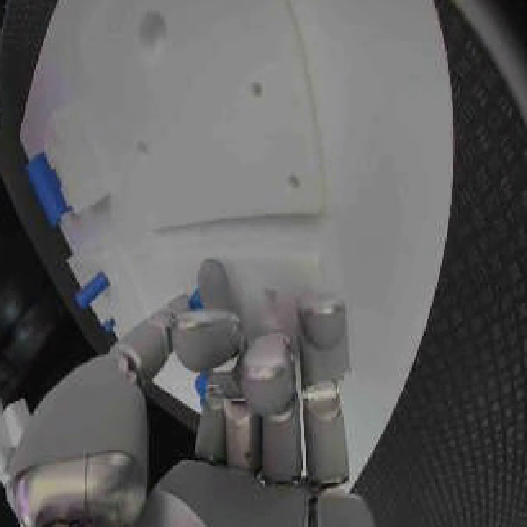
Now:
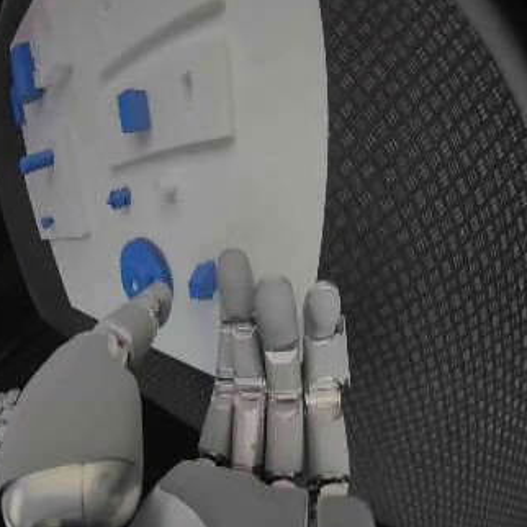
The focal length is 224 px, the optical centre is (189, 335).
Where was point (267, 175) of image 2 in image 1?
[345, 385]
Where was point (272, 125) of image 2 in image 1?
[358, 353]
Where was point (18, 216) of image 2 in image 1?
[67, 283]
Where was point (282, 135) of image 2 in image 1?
[366, 363]
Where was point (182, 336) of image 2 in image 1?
hidden
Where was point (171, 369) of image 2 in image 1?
hidden
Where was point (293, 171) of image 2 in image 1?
[370, 388]
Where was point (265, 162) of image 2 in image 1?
[346, 376]
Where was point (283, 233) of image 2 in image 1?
[352, 419]
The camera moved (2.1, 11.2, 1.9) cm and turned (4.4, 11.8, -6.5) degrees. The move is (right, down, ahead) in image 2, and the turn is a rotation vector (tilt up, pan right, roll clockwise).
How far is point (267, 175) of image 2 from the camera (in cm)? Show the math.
Match in image 1: (345, 385)
Lens distortion: too large to triangulate
Estimated depth ≈ 10.7 cm
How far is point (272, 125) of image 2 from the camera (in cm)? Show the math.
Match in image 1: (358, 353)
Lens distortion: too large to triangulate
Estimated depth ≈ 9.3 cm
